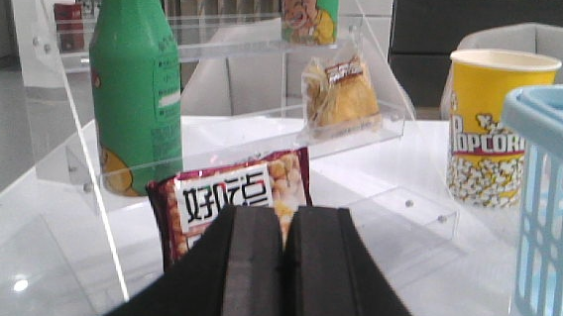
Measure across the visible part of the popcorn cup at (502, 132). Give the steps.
True size ~ 19.4 cm
Edge pixels: (500, 206), (506, 50)
Size in the image = sqrt((506 - 500)**2 + (206 - 50)**2) = 156 px
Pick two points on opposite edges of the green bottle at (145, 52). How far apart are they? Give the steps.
True size ~ 6.2 cm
Edge pixels: (90, 57), (176, 50)
Size in the image = sqrt((176 - 90)**2 + (57 - 50)**2) = 86 px
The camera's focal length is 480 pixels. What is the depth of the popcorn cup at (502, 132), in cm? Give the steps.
Depth = focal length * true size / size in the image = 480 * 19.4 / 156 = 59.7 cm
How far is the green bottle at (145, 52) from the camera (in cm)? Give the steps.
Depth = focal length * true size / size in the image = 480 * 6.2 / 86 = 34.6 cm
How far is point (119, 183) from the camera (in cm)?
37.2
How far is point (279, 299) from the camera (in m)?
0.081
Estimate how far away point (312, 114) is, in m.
0.510
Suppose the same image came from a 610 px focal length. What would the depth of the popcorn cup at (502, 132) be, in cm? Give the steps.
Depth = focal length * true size / size in the image = 610 * 19.4 / 156 = 75.9 cm
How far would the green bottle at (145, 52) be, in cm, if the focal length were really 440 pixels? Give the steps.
Depth = focal length * true size / size in the image = 440 * 6.2 / 86 = 31.7 cm
